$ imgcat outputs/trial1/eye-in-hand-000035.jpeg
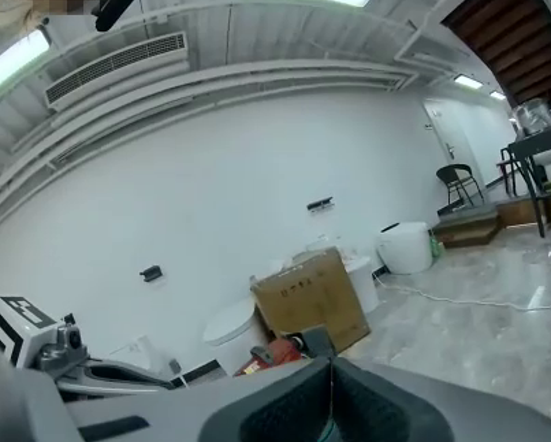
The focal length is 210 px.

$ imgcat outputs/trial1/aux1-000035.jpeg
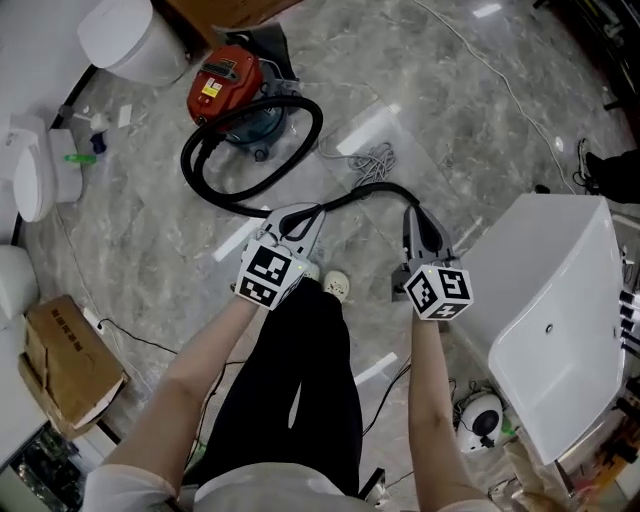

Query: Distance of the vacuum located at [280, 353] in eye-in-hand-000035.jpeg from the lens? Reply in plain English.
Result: The camera sees the vacuum located at [280, 353] in eye-in-hand-000035.jpeg at a depth of 0.62m.
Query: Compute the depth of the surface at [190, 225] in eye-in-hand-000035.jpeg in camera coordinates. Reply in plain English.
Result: The camera sees the surface at [190, 225] in eye-in-hand-000035.jpeg at a depth of 1.98m.
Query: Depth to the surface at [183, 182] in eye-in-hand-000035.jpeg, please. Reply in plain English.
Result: The distance from the camera to the surface at [183, 182] in eye-in-hand-000035.jpeg is 2.05m.
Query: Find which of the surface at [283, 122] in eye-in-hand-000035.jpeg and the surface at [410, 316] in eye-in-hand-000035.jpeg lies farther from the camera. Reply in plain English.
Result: When the surface at [283, 122] in eye-in-hand-000035.jpeg and the surface at [410, 316] in eye-in-hand-000035.jpeg are compared by camera distance, the farther is the surface at [283, 122] in eye-in-hand-000035.jpeg.
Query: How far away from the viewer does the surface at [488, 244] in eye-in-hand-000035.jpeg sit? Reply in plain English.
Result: The surface at [488, 244] in eye-in-hand-000035.jpeg is at a depth of 1.33m.
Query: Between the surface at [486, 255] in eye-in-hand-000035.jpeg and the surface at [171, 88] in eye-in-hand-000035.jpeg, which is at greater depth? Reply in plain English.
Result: Ranking the surface at [486, 255] in eye-in-hand-000035.jpeg and the surface at [171, 88] in eye-in-hand-000035.jpeg by depth, the farther comes out as the surface at [171, 88] in eye-in-hand-000035.jpeg.
